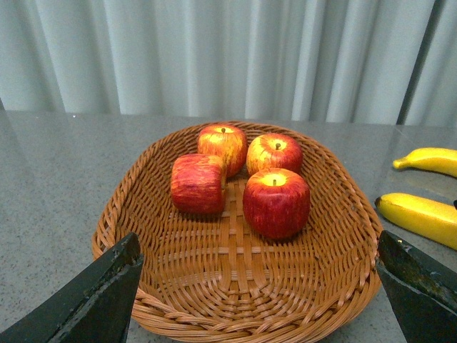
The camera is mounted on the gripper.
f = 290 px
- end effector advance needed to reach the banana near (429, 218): 167 millimeters
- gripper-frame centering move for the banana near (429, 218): 213 millimeters to the right and 127 millimeters down
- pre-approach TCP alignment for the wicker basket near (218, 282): 18 millimeters to the left and 138 millimeters down
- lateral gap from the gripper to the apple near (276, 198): 35 millimeters to the right
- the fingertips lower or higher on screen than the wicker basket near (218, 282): higher
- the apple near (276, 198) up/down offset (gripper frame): 79 millimeters down
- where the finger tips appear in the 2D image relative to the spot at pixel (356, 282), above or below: above
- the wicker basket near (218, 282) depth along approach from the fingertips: 93 millimeters
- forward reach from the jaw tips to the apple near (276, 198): 137 millimeters
